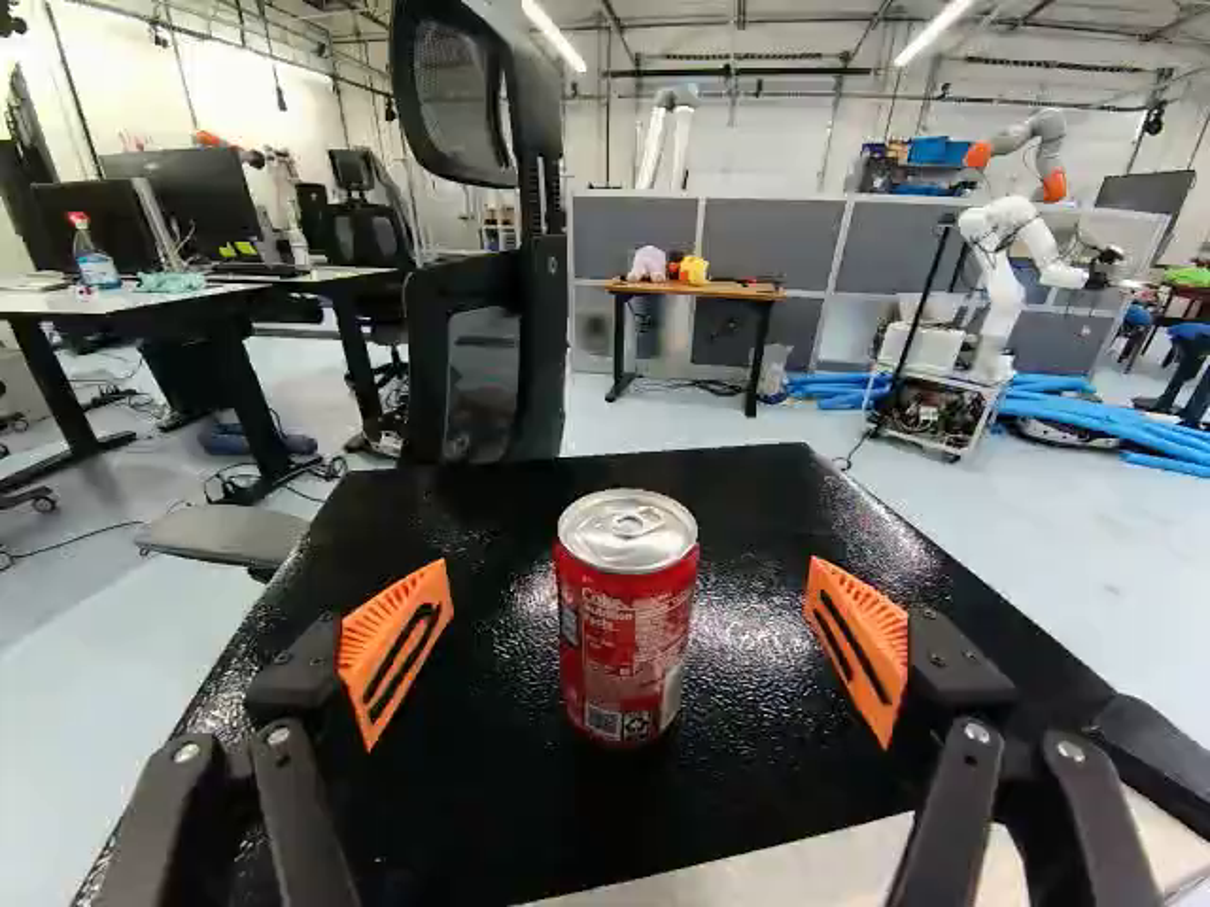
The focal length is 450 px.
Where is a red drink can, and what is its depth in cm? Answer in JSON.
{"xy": [628, 543], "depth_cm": 16.8}
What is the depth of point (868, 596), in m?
0.15
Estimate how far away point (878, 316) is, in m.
2.90
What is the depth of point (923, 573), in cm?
31.1
